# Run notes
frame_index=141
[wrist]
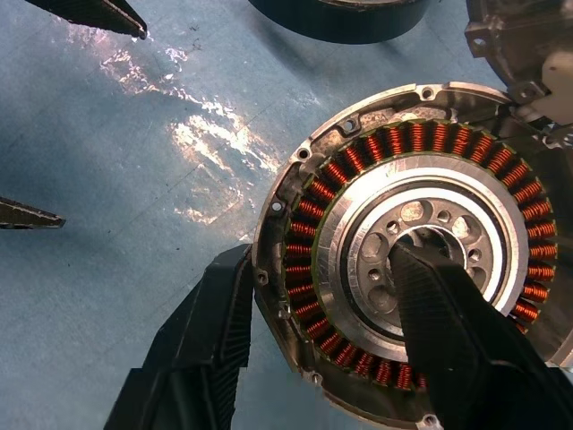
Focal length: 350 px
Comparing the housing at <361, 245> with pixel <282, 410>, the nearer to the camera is the housing at <361, 245>.
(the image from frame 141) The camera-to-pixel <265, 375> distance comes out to 12.6 cm.
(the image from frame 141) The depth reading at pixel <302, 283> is 10.5 cm.
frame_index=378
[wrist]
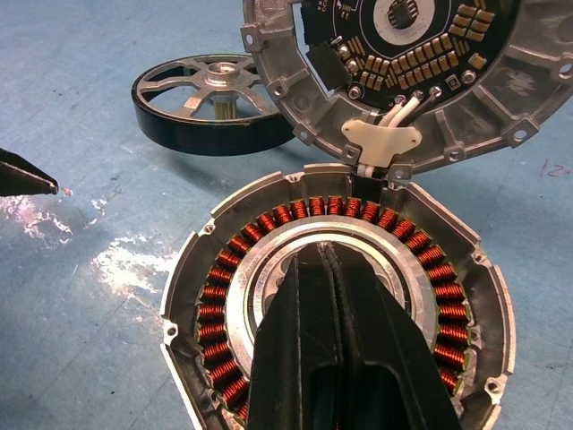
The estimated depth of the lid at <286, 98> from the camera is 12.0 cm.
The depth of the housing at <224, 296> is 11.1 cm.
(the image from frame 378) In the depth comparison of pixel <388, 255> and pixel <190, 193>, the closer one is pixel <388, 255>.
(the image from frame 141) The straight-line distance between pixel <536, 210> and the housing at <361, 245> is 5.1 cm.
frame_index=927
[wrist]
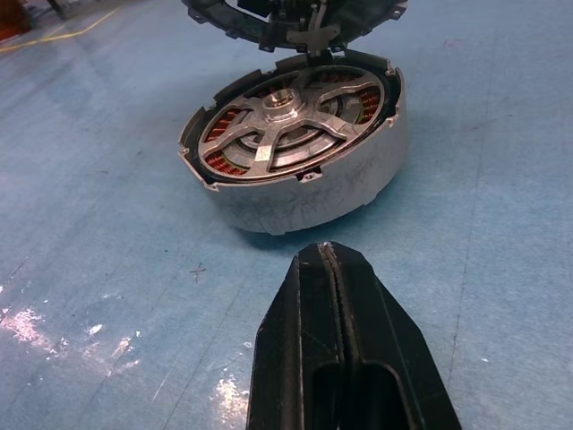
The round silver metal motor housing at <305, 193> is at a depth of 12.1 cm.
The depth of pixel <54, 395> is 13.1 cm.
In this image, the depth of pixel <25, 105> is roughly 43.0 cm.
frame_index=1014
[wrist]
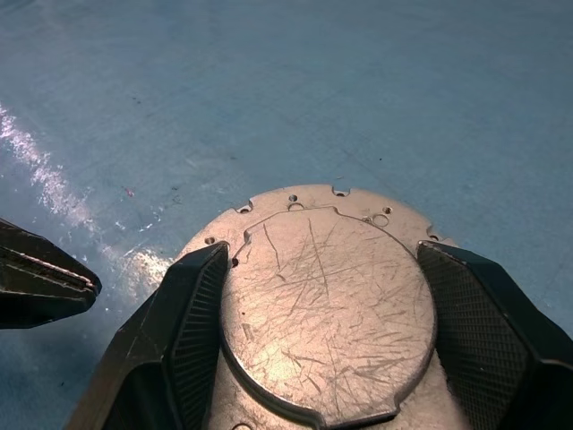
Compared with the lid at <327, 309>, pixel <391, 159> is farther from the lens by 11.0 cm.
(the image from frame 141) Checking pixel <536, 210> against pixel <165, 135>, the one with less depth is pixel <536, 210>.
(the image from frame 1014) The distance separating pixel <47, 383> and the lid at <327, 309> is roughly 11.3 cm.
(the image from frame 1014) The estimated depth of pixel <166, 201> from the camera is 18.6 cm.
